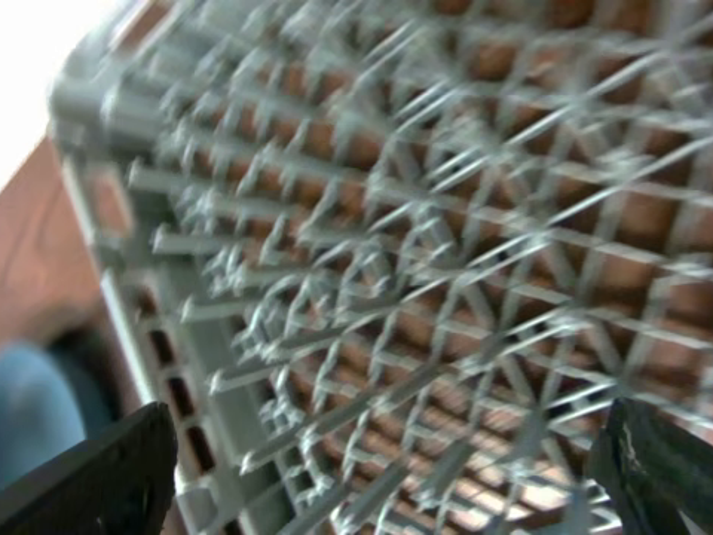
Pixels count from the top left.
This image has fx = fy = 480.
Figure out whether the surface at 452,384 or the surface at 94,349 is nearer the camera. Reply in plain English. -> The surface at 452,384 is nearer.
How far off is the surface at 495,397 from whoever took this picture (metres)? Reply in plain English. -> That's 0.306m.
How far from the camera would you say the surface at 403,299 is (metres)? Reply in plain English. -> Roughly 0.329m.
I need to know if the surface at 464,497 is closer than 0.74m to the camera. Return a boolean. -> true
